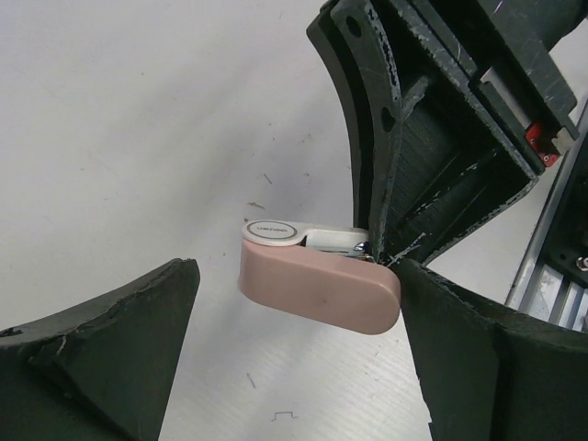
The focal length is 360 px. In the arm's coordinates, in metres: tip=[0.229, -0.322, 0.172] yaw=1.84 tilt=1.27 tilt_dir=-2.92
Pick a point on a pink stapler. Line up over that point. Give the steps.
Pink stapler: pixel (317, 273)
Going straight down, the gripper lands at: (294, 267)
Gap right in the picture ≈ 0.005 m
Gap up in the picture ≈ -0.008 m
Picture right, in the arm's axes = (cos(yaw), sin(yaw)) = (cos(1.84), sin(1.84)) = (-0.266, 0.964)
Picture up, in the arm's axes = (-sin(yaw), cos(yaw)) = (-0.964, -0.266)
Move = gap right × picture right + gap up × picture up = 0.005 × (-0.266, 0.964) + (-0.008) × (-0.964, -0.266) = (0.006, 0.007) m
Target = tip + move = (0.229, -0.322) + (0.006, 0.007) = (0.235, -0.315) m
Distance to move = √(0.006² + 0.007²) = 0.009 m
Already lined up (within 0.02 m)? 0.009 < 0.02, so yes
